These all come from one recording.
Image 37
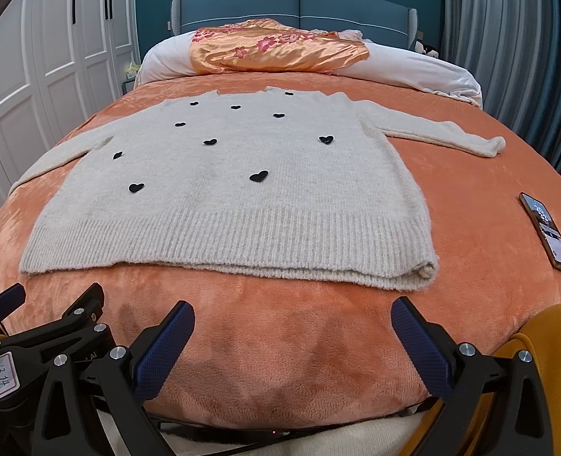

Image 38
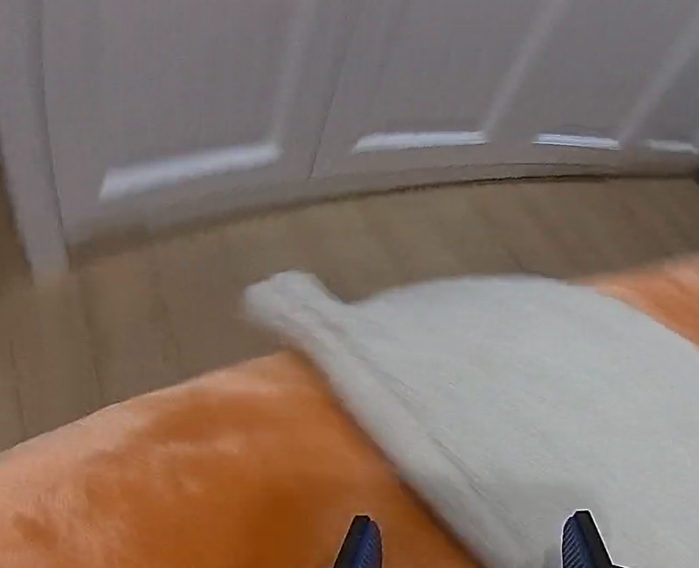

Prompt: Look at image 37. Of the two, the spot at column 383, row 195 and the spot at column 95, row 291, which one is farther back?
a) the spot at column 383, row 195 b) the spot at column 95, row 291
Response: a) the spot at column 383, row 195

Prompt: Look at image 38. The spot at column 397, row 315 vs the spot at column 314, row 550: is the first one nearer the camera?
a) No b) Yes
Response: a) No

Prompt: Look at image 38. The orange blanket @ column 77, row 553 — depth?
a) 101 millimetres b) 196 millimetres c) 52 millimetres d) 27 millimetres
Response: a) 101 millimetres

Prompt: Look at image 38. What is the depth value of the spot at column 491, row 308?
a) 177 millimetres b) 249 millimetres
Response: a) 177 millimetres

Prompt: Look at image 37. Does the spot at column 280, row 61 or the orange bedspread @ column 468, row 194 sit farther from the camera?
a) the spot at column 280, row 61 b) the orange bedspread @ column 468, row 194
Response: a) the spot at column 280, row 61

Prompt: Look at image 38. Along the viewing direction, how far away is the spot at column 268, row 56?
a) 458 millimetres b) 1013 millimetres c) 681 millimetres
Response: c) 681 millimetres

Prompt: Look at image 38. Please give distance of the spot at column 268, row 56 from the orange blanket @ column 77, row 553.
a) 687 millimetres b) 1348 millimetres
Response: a) 687 millimetres

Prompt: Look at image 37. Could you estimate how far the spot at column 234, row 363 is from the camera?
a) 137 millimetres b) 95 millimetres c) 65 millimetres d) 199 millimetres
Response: a) 137 millimetres

